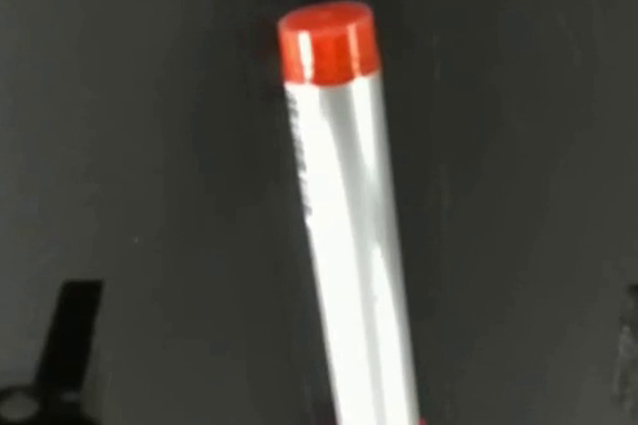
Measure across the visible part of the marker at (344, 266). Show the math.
Real size ≈ 1.7 cm
Endpoints: (313, 270), (400, 259)
Size in pixels = sqrt((400 - 313)^2 + (270 - 259)^2) = 88 px
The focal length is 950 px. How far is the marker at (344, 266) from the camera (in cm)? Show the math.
Distance from the camera = focal length * real size / size in pixels = 950 * 1.7 / 88 = 18.4 cm
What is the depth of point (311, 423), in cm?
21.2
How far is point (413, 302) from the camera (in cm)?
20.1
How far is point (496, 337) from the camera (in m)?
0.208
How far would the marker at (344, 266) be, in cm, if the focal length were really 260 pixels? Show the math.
Distance from the camera = focal length * real size / size in pixels = 260 * 1.7 / 88 = 5.0 cm
